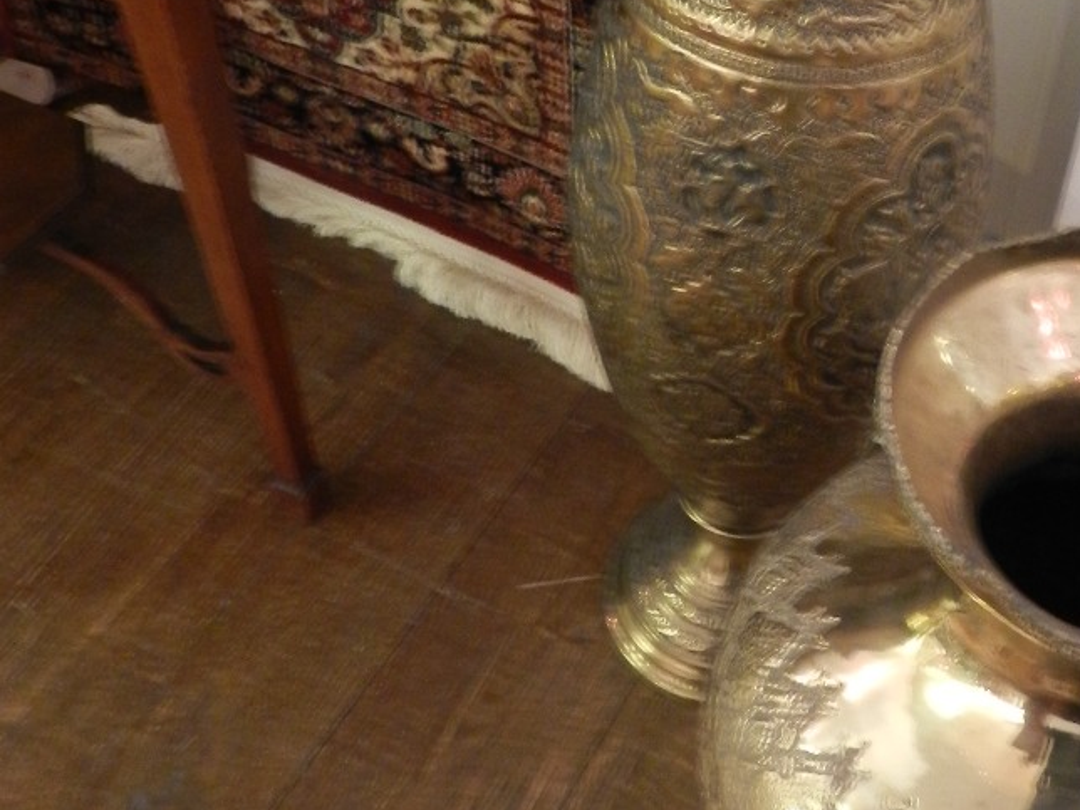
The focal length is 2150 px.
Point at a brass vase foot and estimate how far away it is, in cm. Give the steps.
Pixel: (671, 594)
Edge pixels: (664, 691), (678, 498)
Span in pixels = sqrt((678 - 664)^2 + (691 - 498)^2) = 194 px
True span ≈ 10.3 cm
Depth = focal length * true span / span in pixels = 2150 * 10.3 / 194 = 114.1 cm
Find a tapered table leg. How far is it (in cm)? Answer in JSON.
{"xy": [181, 62], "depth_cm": 101.1}
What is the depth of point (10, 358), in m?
1.30
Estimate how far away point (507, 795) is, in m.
1.10
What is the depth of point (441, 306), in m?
1.36
